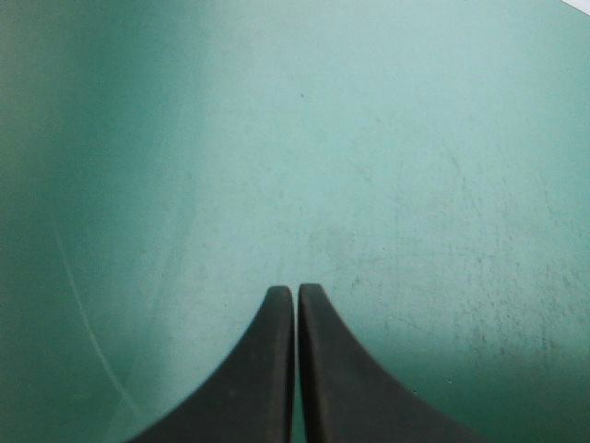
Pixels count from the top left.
which nearer the spot at pixel column 186, row 275 or the spot at pixel column 147, row 17: The spot at pixel column 186, row 275
which nearer the spot at pixel column 279, row 24 or the spot at pixel column 73, row 365: The spot at pixel column 73, row 365
which nearer the spot at pixel column 64, row 384 or the spot at pixel column 477, row 213: The spot at pixel column 64, row 384
